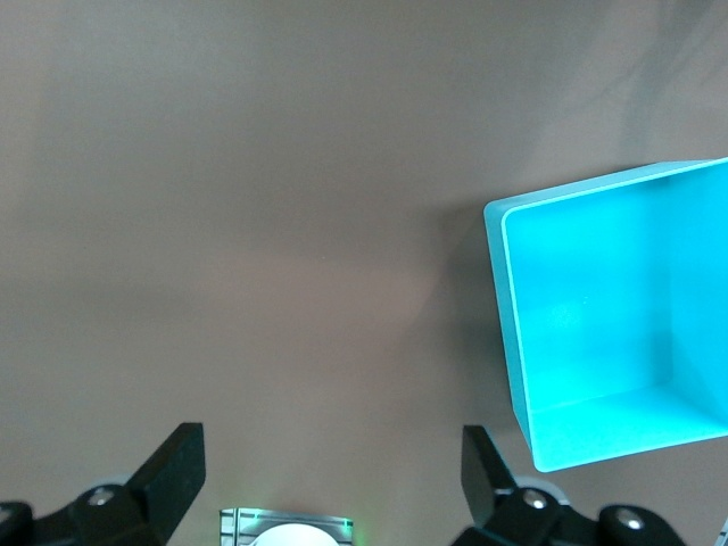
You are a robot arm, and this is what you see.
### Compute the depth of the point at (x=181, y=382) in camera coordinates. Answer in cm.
approx. 58.3 cm

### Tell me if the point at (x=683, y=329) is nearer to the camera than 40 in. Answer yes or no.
yes

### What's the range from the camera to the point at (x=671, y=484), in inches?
approx. 25.7 in

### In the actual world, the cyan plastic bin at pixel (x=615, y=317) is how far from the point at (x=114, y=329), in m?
approx. 0.645 m

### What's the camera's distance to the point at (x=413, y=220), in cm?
approx. 52.4 cm

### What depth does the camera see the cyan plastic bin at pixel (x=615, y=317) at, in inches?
approx. 22.3 in

